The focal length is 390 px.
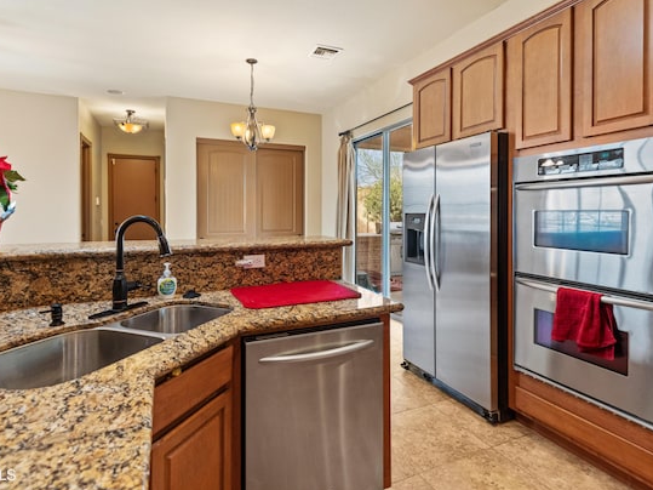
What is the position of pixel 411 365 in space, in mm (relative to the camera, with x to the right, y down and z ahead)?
(659, 941, 3068)

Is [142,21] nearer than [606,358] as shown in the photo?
No

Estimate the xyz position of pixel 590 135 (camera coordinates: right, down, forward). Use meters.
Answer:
(1.25, -0.52, 1.87)

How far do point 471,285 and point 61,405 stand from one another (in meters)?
2.15

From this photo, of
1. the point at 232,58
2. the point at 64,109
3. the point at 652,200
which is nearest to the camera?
the point at 652,200

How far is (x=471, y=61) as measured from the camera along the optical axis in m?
2.52

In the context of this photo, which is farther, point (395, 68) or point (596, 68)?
point (395, 68)

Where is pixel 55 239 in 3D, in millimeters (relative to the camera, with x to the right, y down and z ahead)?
(-3275, -67, 4590)

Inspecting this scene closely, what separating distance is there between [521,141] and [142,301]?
6.94 ft

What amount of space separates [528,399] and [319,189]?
3960mm

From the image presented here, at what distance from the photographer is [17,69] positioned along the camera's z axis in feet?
12.2

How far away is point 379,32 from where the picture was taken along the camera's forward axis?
3055 mm

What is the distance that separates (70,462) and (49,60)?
4.22m

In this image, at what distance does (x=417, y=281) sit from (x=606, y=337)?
122 centimetres

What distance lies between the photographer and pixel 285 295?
1.70m

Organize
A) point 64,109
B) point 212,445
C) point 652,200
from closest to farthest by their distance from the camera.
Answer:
point 212,445 → point 652,200 → point 64,109

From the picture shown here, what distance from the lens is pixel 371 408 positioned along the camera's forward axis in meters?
1.54

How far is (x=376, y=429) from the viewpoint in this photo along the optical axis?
156cm

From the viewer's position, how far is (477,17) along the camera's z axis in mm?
2832

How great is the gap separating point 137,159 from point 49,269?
547 centimetres

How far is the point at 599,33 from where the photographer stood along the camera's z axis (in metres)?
1.83

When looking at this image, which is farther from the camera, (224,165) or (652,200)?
(224,165)

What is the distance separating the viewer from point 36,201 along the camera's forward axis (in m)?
4.45
